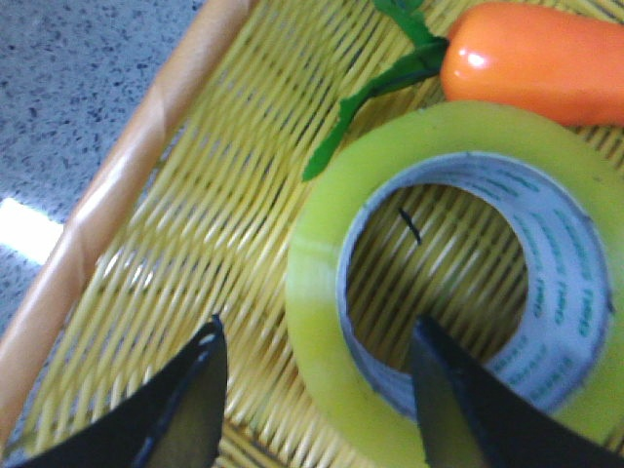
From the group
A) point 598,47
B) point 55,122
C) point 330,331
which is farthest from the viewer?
point 55,122

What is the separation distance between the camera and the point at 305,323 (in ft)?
0.436

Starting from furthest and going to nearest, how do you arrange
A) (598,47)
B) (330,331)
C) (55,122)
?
(55,122)
(598,47)
(330,331)

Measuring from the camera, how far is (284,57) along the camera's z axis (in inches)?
6.27

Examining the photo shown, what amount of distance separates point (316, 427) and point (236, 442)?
3.0 cm

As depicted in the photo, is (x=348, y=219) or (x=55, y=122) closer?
(x=348, y=219)

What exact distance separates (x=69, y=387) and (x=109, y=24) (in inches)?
5.68

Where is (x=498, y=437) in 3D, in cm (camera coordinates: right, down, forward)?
(2.6, 3.0, 6.8)

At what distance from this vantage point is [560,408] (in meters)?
0.142

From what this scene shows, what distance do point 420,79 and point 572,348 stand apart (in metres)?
0.103

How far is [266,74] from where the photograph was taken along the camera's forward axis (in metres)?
0.156

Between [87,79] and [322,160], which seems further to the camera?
[87,79]

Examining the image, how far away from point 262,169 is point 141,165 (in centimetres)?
4.9

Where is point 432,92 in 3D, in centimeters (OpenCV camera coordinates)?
(4.4, -5.0, 18.2)

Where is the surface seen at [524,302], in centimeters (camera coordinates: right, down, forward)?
(8.1, 3.1, 18.8)

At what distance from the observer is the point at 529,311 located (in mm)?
183

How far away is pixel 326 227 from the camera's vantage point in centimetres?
13.4

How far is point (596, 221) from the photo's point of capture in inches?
5.54

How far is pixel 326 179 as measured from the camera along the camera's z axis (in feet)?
0.448

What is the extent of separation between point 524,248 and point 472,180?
41 millimetres

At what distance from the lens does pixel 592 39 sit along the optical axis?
0.154 metres

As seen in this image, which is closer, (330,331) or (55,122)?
(330,331)

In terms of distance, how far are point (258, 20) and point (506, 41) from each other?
0.079 meters
